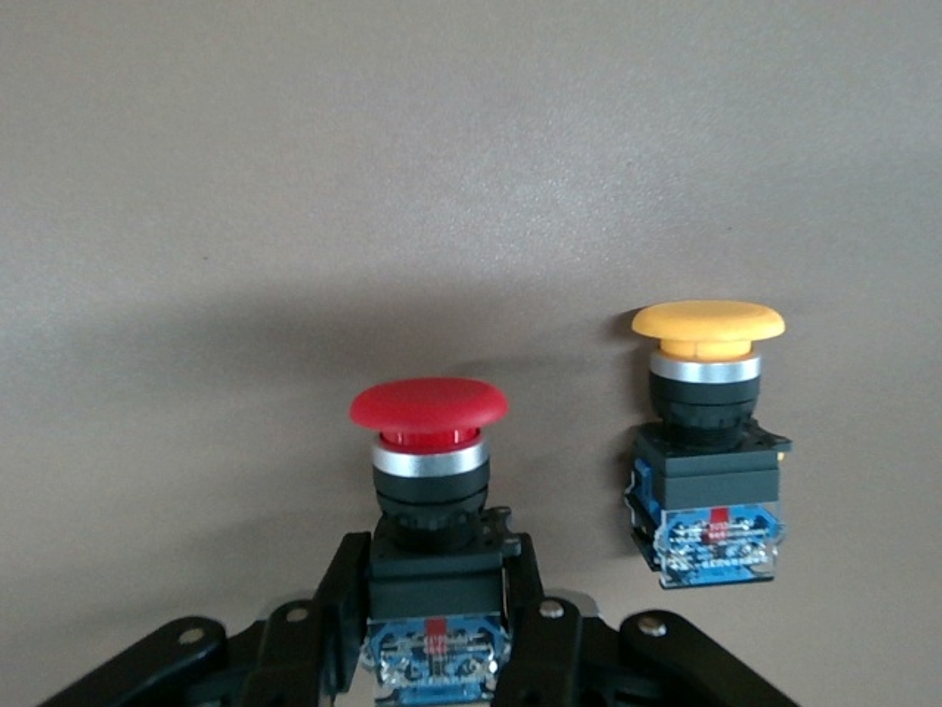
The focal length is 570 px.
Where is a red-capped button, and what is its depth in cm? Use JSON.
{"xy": [427, 416], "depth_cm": 12.9}
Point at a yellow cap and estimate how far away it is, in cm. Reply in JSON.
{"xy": [698, 330], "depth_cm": 14.9}
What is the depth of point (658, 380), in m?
0.160
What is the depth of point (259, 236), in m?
0.166
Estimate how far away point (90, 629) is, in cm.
18.2
